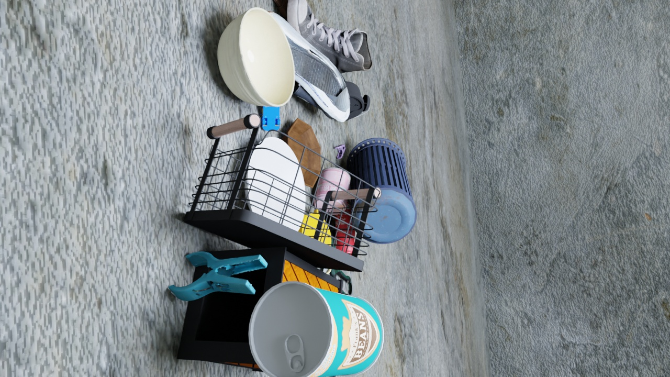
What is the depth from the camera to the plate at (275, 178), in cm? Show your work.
Opposite edges: (276, 137), (276, 222)
True size across the view ≈ 14.2 cm
Size in pixels = 222 − 137 = 85 px
Focal length ≈ 480 px
Distance = focal length × true size / size in pixels = 480 × 14.2 / 85 = 80.2 cm
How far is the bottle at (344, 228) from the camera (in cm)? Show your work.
Opposite edges: (346, 208), (345, 252)
True size across the view ≈ 9.4 cm
Size in pixels = √((346 − 345)² + (252 − 208)²) = 44 px
Distance = focal length × true size / size in pixels = 480 × 9.4 / 44 = 102.5 cm
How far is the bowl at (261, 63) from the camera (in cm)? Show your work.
Opposite edges: (256, 7), (256, 105)
True size across the view ≈ 15.4 cm
Size in pixels = 105 − 7 = 98 px
Distance = focal length × true size / size in pixels = 480 × 15.4 / 98 = 75.4 cm
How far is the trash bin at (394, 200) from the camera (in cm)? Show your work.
Opposite edges: (370, 138), (396, 241)
True size across the view ≈ 22.7 cm
Size in pixels = √((396 − 370)² + (241 − 138)²) = 106 px
Distance = focal length × true size / size in pixels = 480 × 22.7 / 106 = 102.8 cm
